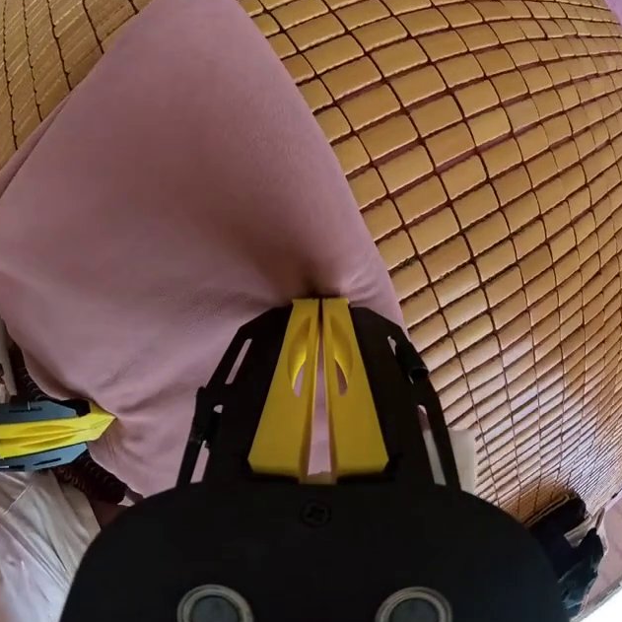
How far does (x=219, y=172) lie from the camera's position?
0.374ft

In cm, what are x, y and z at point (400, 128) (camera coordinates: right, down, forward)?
(5.3, -10.6, 13.6)

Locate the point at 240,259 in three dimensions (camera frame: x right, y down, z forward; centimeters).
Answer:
(-3.5, -2.5, 13.0)

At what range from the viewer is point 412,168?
0.145m

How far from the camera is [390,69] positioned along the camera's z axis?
123 millimetres

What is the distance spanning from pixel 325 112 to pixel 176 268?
118mm

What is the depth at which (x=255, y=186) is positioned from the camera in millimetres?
117

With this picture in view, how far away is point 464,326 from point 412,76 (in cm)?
17.5

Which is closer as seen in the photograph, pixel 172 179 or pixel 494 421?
pixel 172 179

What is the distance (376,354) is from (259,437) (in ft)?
0.145

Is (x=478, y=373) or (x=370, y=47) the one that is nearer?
(x=370, y=47)

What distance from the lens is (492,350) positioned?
195 millimetres

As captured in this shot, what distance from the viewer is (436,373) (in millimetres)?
200

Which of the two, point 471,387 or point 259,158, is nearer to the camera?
point 259,158

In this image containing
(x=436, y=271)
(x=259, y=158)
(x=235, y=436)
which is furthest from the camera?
(x=436, y=271)

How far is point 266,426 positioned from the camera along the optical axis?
6.9 centimetres

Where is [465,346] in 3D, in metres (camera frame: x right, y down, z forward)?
(0.119, 0.028, 0.193)

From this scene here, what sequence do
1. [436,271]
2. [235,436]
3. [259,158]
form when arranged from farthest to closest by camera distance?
1. [436,271]
2. [259,158]
3. [235,436]

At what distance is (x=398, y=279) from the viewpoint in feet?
0.562

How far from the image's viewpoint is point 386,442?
0.210ft

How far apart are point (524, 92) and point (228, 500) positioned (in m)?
0.267

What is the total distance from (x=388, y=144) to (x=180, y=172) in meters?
0.115

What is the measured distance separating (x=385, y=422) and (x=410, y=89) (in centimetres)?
17.7
